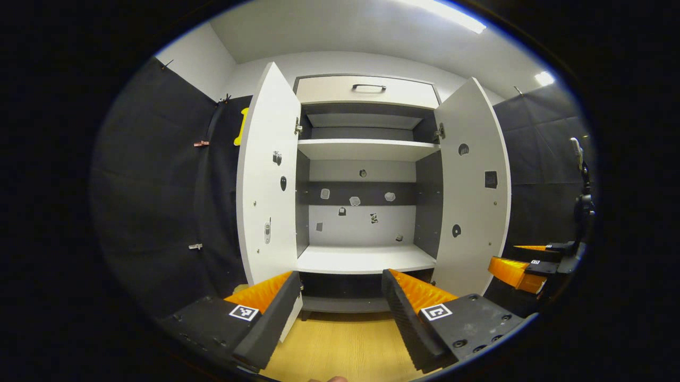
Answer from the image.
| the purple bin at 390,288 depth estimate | not in frame |
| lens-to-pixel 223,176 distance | 30.4 inches |
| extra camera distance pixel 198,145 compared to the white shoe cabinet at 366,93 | 10.8 inches |
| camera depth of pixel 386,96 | 18.0 inches |
